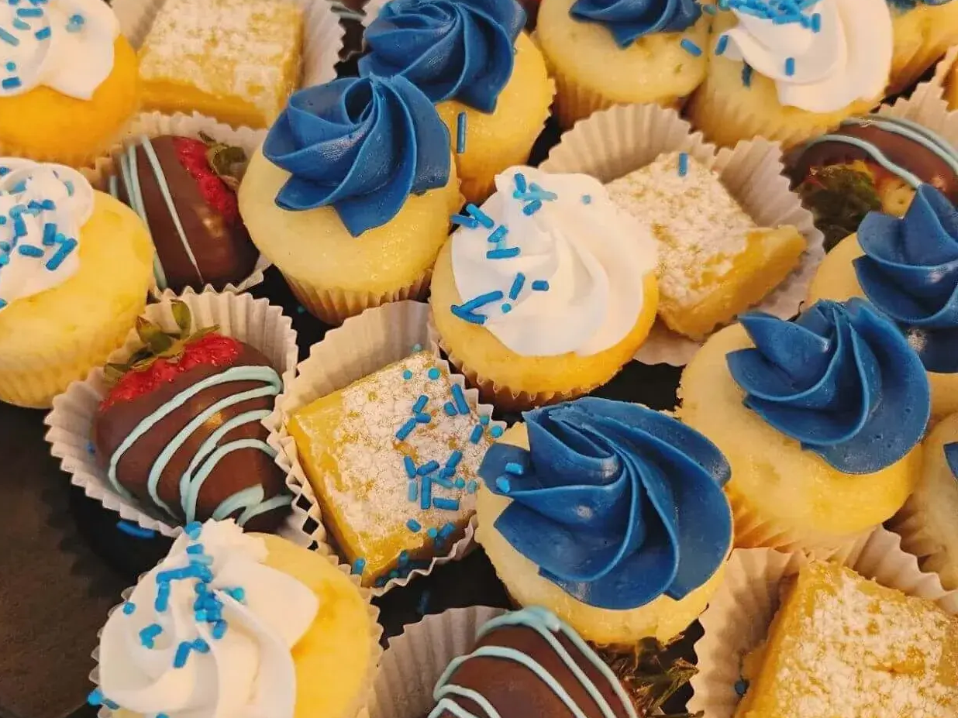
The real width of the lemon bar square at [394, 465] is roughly 3.3 centimetres.
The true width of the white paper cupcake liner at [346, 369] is 5.6 centimetres.
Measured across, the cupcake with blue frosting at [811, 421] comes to 4.1 centimetres.
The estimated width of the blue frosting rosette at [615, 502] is 4.2 centimetres.
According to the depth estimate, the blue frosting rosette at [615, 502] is 24.4 centimetres from the camera.
